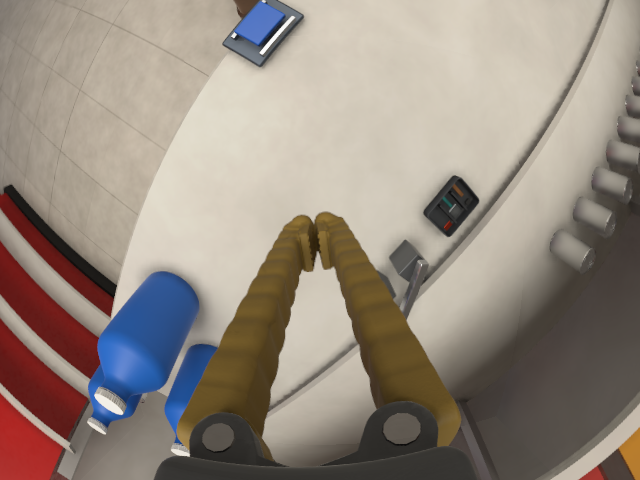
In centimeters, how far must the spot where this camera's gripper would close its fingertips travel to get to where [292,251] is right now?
6.0

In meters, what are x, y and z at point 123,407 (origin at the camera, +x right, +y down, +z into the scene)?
(-0.359, 0.306, 0.309)

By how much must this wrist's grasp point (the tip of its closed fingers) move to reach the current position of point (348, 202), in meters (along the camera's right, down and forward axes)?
(0.064, -0.076, 0.310)

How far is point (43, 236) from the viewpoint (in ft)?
3.949

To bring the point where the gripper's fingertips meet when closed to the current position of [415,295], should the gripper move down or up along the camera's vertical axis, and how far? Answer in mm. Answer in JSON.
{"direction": "down", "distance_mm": 124}

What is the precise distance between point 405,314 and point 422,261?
0.140 m

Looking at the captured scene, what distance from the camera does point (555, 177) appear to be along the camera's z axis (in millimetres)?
457

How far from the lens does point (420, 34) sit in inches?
15.51

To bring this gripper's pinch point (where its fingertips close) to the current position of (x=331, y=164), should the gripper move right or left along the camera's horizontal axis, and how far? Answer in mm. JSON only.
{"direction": "right", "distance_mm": 27}

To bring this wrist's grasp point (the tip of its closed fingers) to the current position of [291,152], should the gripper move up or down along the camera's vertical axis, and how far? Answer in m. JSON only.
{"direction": "up", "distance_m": 0.171}

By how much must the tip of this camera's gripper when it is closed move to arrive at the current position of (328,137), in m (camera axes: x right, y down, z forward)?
(0.021, -0.199, 0.252)

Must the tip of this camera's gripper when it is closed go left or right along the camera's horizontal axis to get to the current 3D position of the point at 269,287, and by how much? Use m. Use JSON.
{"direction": "left", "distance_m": 0.022}

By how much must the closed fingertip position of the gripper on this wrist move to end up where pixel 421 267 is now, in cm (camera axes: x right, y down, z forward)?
(20.9, 5.8, 26.4)

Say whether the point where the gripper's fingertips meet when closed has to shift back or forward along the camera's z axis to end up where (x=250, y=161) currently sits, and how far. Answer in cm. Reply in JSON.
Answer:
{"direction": "forward", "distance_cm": 26.4}

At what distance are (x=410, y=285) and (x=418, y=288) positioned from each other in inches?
0.76

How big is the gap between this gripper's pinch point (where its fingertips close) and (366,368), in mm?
150

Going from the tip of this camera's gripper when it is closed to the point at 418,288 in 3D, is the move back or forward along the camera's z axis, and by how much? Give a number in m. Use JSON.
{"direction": "forward", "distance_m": 0.292}

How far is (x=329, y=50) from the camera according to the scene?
0.411 meters

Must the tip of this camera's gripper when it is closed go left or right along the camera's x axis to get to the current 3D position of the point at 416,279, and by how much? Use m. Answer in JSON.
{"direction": "right", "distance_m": 0.204}

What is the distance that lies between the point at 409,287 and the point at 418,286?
0.020m
